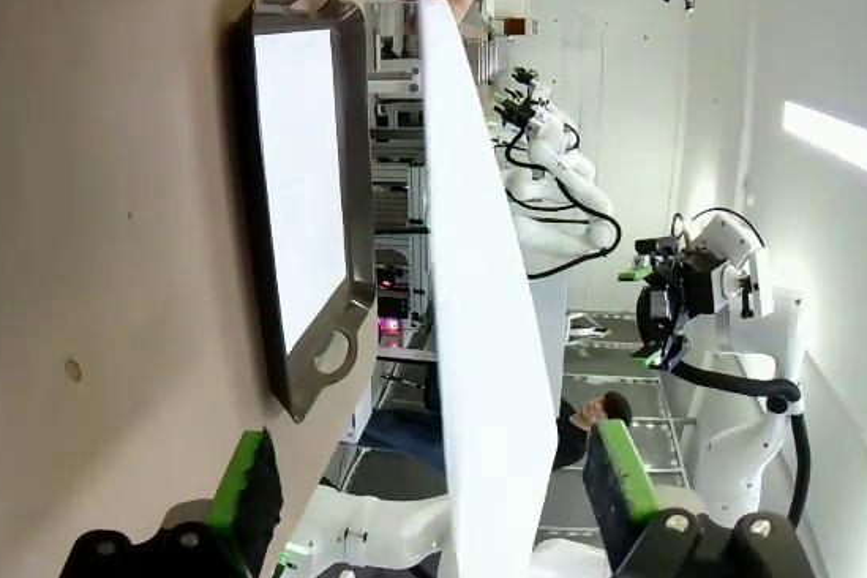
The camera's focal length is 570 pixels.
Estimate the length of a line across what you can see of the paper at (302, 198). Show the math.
Physical size ≈ 30.1 cm
Edge pixels: (292, 32), (311, 322)
Size in pixels = sqrt((311 - 292)^2 + (322 - 32)^2) = 291 px
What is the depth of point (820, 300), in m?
2.354
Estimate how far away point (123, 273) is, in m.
0.315
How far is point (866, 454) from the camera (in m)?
1.772
